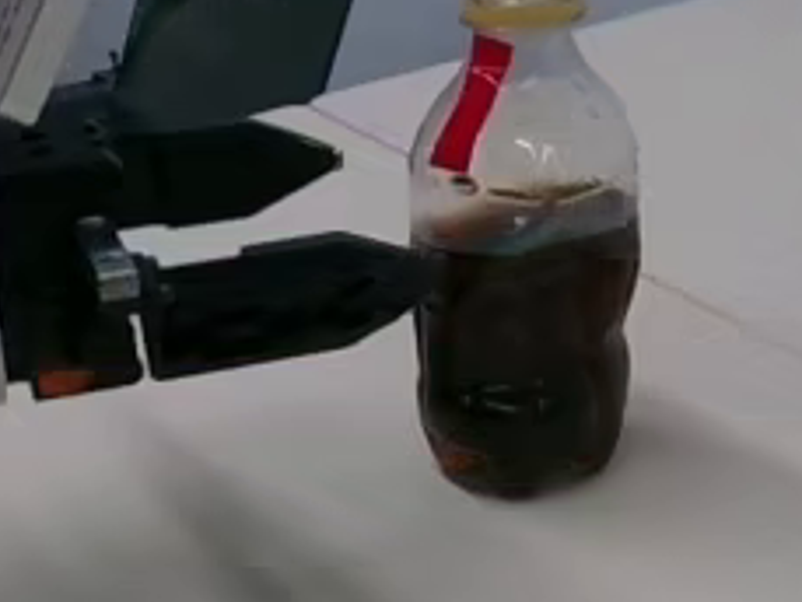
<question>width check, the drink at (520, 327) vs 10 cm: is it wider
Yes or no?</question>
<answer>no</answer>
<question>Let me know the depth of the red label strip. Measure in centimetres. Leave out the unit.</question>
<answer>36.9</answer>
